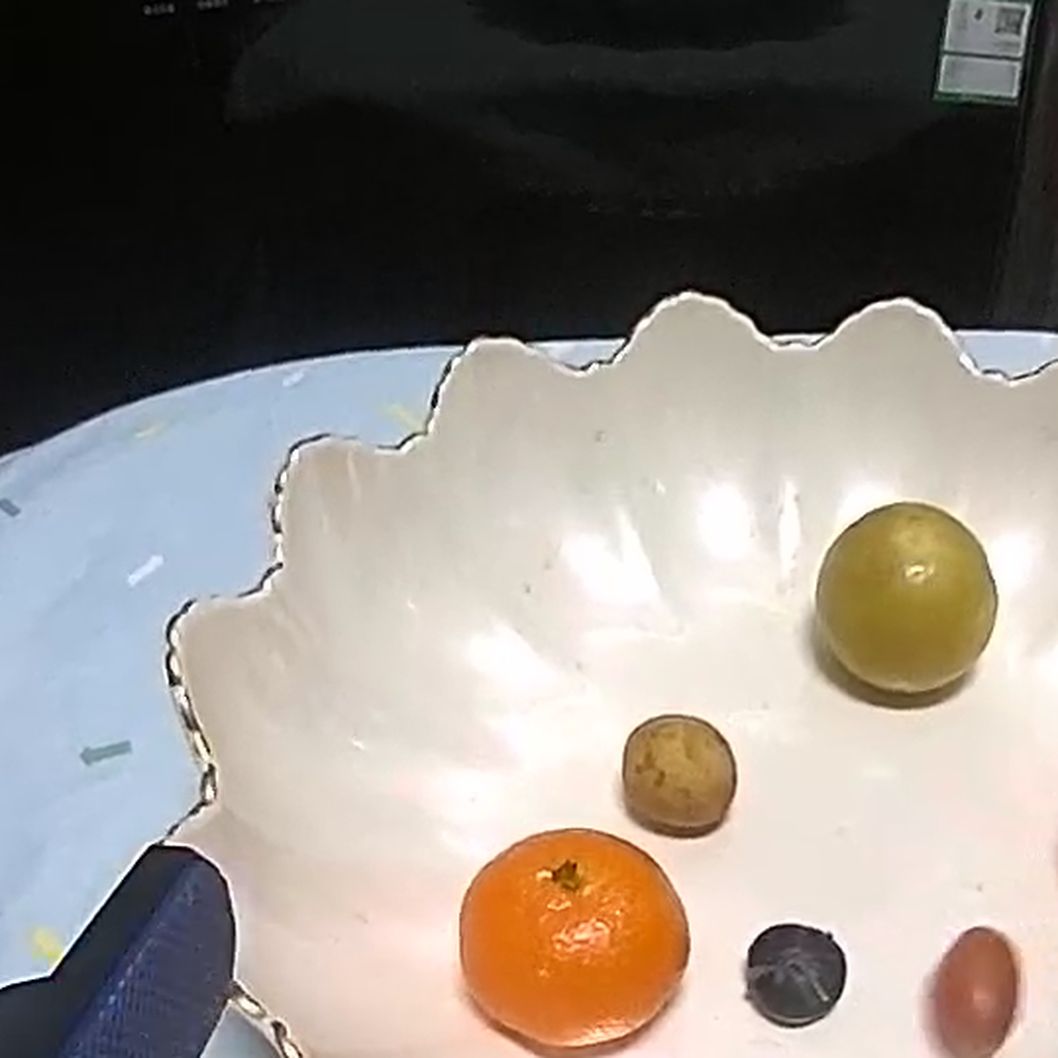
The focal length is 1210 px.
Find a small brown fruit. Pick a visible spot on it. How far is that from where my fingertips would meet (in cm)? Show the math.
Where the fingertips would meet: at (672, 841), depth ≈ 13.1 cm
Small brown fruit: at (680, 774), depth ≈ 26.6 cm
Forward = object depth - fingertip depth = 26.6 - 13.1 = 13.5 cm
Right of the fingertips ≈ 0.1 cm
Down from the fingertips ≈ 2.0 cm
Total distance = sqrt(forward^2 + right^2 + down^2) = sqrt(13.5^2 + 0.1^2 + 2.0^2) = 13.6 cm
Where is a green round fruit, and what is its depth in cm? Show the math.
Position in the image: (903, 599)
Edge pixels: (905, 501), (905, 707)
Size in the image = 707 - 501 = 206 px
Real size ≈ 5.3 cm
Depth = focal length * real size / size in the image = 1210 * 5.3 / 206 = 31.1 cm
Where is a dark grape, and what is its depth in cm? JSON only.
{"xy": [792, 976], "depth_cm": 23.5}
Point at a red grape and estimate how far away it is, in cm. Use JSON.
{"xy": [972, 992], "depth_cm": 22.7}
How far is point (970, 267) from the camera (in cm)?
60.8
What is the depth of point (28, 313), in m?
0.584
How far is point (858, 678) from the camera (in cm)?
30.5
